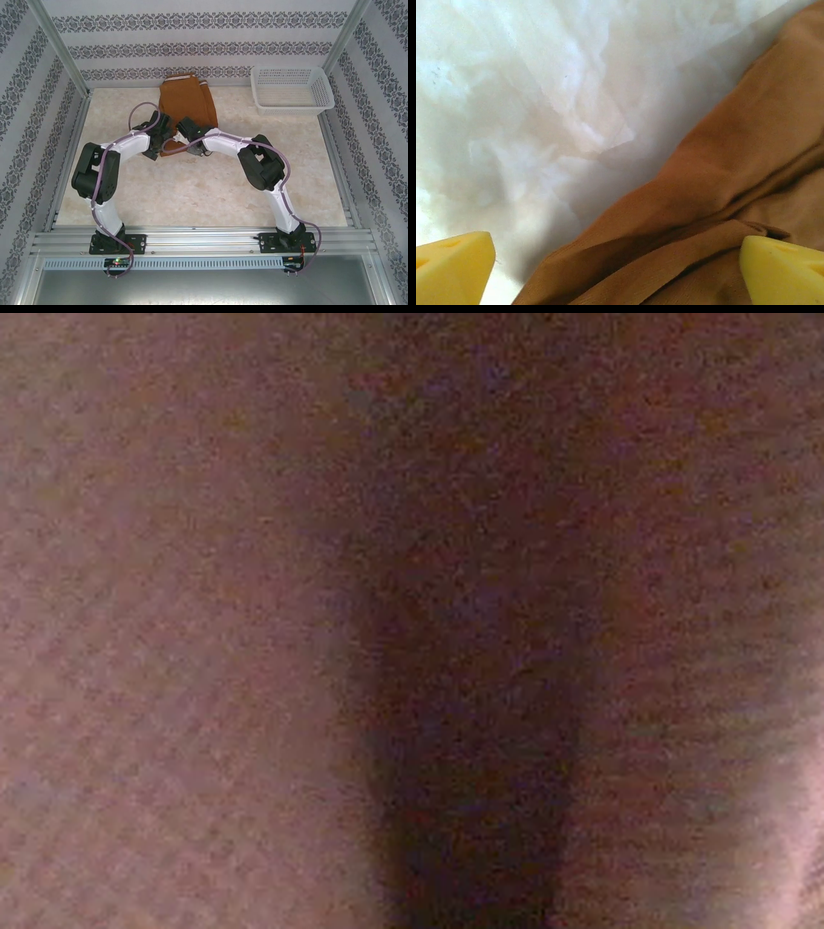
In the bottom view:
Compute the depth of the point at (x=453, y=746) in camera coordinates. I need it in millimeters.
76 millimeters
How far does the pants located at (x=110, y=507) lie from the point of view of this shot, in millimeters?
66 millimeters
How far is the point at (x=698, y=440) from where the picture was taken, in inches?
2.5 inches
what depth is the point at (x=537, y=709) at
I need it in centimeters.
7.4 centimeters
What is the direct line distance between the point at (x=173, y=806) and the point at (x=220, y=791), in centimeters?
0.3 centimeters
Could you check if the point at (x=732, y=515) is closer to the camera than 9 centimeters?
yes
